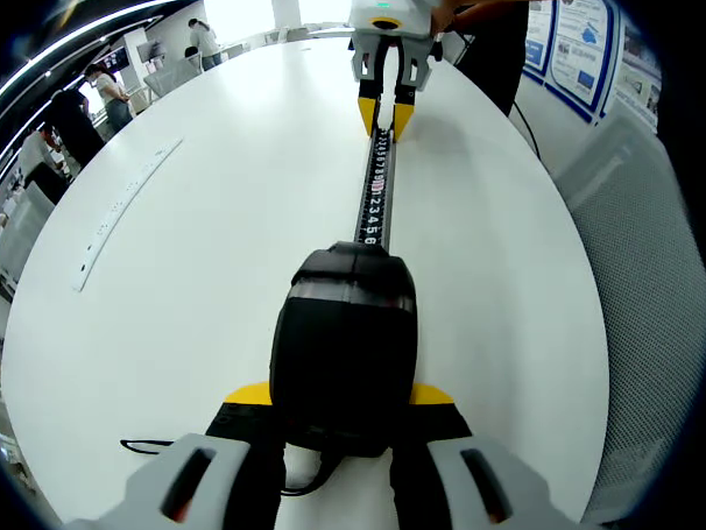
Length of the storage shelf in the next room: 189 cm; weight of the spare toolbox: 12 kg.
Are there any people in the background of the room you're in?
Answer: Yes, there are several people in the background.
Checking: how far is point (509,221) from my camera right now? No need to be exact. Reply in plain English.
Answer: Estimated at 196mm.
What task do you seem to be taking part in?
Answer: Pulling out a tape measure
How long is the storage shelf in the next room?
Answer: 189 cm
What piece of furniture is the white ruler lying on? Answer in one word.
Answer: Table
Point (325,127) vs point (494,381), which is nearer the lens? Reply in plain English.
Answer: Should be point (494,381).
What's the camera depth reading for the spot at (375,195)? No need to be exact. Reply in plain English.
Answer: 204mm, roughly.
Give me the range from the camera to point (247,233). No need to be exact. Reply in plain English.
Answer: 189mm.
